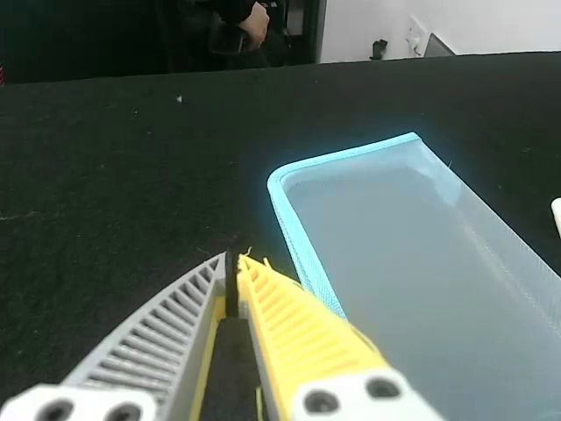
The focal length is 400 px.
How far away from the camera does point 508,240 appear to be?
0.835 ft

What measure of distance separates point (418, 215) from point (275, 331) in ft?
0.665

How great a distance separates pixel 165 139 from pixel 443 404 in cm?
27.6

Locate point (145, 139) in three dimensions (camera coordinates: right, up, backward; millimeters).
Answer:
(-107, 57, -342)

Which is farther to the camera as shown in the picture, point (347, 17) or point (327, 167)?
point (347, 17)

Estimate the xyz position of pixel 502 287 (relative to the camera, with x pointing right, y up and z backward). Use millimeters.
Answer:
(135, -47, -233)

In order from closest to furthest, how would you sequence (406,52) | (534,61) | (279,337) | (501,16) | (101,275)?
(279,337) < (101,275) < (534,61) < (501,16) < (406,52)

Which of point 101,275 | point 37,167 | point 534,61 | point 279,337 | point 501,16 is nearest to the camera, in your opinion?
point 279,337

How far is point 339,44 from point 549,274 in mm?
1695

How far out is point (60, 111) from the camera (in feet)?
1.226

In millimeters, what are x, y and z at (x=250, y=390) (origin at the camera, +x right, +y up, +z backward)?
(-10, -90, -194)

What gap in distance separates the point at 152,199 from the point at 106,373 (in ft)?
0.717

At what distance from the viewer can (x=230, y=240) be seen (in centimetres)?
26.2

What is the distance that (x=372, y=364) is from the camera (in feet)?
0.278

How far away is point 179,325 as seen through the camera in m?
0.099

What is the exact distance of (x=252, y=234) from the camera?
26.5 centimetres

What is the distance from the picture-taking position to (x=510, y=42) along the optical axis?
101.2 centimetres

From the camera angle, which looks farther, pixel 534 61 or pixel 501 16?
pixel 501 16

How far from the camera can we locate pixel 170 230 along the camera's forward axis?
10.59 inches

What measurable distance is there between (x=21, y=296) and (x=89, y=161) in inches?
4.90

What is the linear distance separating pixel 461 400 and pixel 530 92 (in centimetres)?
32.6

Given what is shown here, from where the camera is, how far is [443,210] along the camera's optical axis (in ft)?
0.906

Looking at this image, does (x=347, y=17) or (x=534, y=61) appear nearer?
(x=534, y=61)
